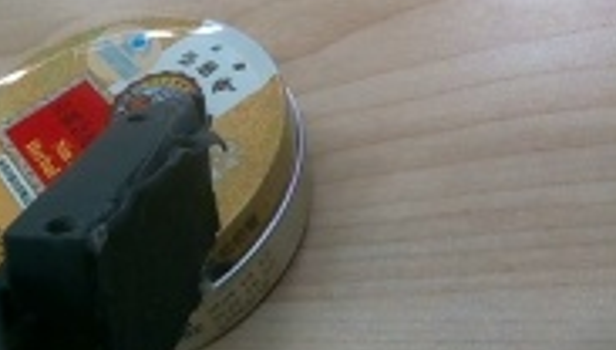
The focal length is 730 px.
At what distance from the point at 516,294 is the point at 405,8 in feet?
0.266

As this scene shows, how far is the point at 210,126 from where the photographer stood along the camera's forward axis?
0.440 feet

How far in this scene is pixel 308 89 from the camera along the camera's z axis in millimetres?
168

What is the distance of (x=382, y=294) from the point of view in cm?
13.2

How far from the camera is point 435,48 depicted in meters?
0.166

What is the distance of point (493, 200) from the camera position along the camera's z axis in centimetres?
13.8

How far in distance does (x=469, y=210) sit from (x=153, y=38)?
2.90 inches

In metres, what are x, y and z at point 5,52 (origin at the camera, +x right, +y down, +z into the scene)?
(-0.079, -0.033, 0.202)

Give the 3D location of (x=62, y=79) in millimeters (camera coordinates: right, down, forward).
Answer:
(-49, -20, 153)

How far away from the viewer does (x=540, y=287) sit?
125 millimetres

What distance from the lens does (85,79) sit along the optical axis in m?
0.151

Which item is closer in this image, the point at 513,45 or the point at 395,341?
the point at 395,341

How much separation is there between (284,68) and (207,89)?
0.036m

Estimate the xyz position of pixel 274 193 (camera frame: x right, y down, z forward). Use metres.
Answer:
(-0.005, 0.003, 0.128)

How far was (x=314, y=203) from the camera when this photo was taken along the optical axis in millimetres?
148

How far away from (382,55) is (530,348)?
0.253 ft

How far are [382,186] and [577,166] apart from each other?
3.8 centimetres

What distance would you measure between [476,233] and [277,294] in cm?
3.8

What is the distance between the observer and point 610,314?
11.9 cm
